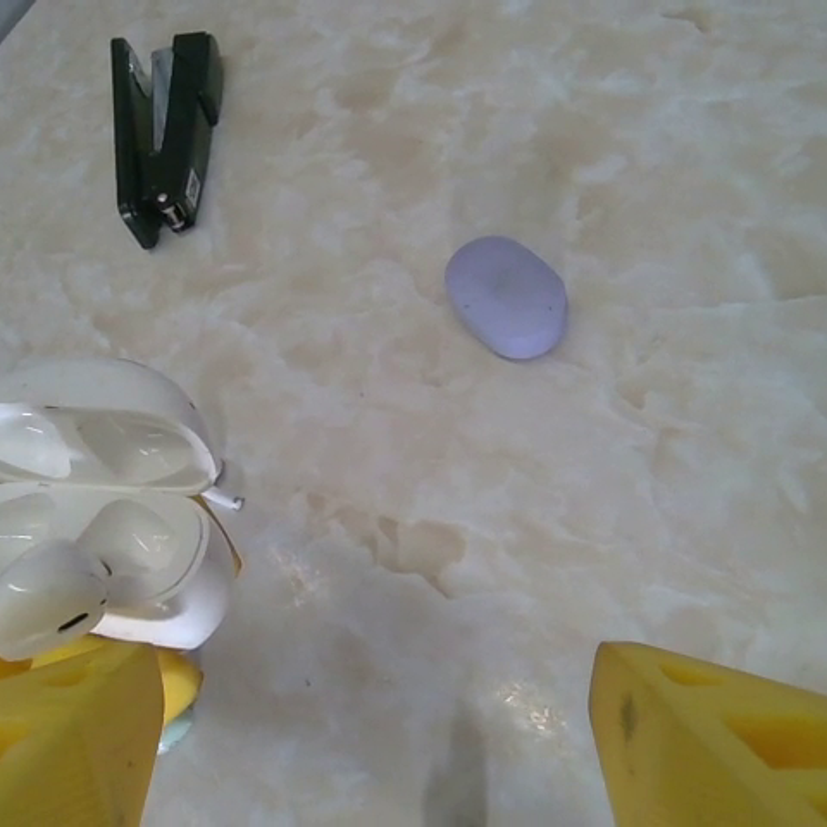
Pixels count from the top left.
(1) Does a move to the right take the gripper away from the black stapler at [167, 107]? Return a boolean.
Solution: True
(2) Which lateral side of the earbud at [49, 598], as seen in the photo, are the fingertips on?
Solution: Right
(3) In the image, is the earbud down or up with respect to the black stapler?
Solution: Down
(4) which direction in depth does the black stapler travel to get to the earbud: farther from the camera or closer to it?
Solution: Closer
